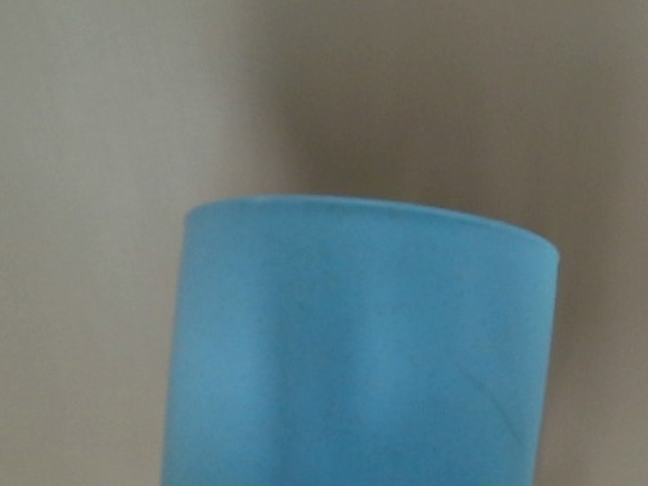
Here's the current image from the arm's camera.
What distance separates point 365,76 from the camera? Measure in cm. 37.4 centimetres
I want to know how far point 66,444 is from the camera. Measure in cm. 39.9 centimetres
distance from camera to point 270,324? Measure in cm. 10.3 centimetres
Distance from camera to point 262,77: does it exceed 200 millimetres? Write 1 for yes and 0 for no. 1
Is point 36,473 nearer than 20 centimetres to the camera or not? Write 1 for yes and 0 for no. 0
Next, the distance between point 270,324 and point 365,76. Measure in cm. 29.4 centimetres
